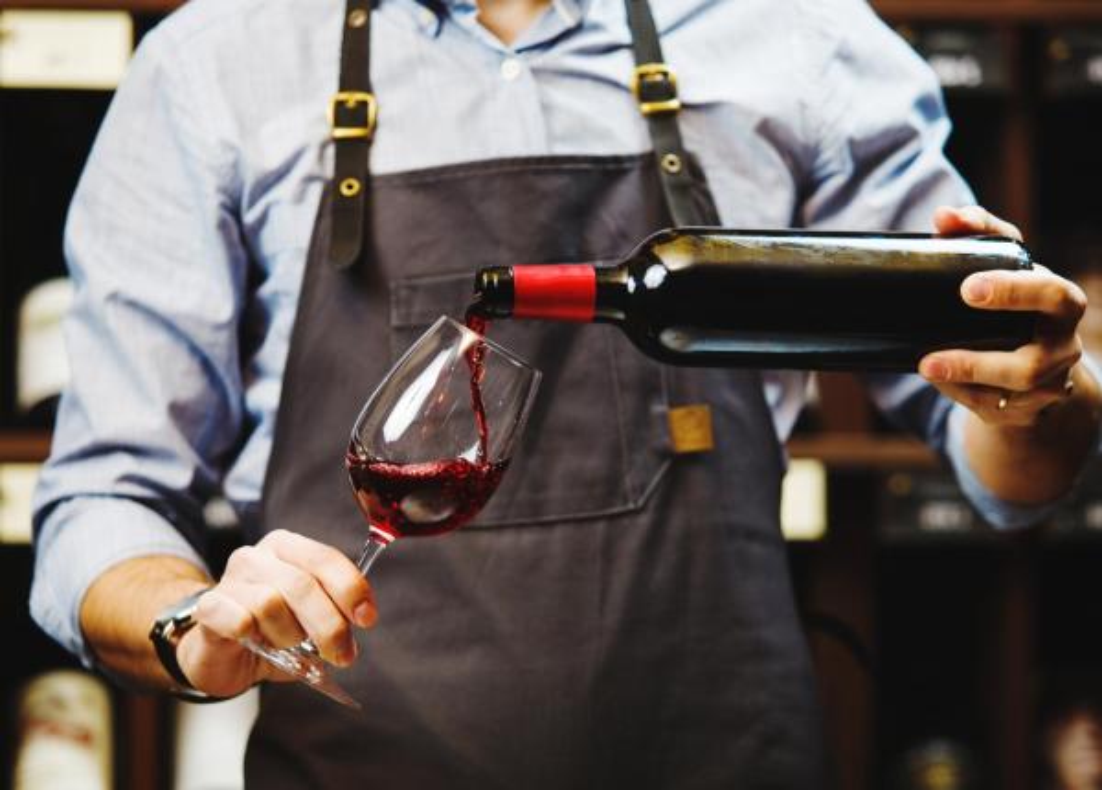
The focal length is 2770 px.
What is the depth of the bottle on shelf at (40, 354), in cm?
247.0
